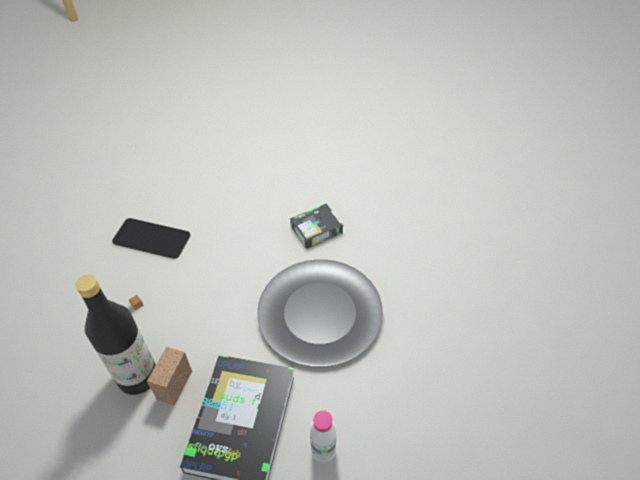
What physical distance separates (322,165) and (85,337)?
662mm

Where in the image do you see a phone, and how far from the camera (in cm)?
[151, 238], 129.6 cm

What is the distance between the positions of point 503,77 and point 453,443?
42.16 inches

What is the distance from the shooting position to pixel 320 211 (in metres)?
1.312

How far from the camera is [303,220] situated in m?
1.296

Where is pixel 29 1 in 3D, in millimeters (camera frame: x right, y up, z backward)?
(-957, 786, -1951)

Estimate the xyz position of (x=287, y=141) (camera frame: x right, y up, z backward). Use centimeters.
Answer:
(-8.2, 25.0, -150.3)

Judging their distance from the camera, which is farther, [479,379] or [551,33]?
[551,33]

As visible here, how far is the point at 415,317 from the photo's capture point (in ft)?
3.842

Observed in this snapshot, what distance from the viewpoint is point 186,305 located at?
3.921 ft

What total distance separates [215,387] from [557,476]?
595 millimetres

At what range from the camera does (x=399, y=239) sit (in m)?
1.296

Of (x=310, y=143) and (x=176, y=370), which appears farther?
(x=310, y=143)

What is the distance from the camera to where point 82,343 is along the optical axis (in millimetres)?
1143

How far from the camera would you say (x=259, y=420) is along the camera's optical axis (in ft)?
3.317

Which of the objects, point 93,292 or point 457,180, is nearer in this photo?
point 93,292

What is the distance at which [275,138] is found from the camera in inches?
59.46

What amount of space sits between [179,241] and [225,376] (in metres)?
0.358
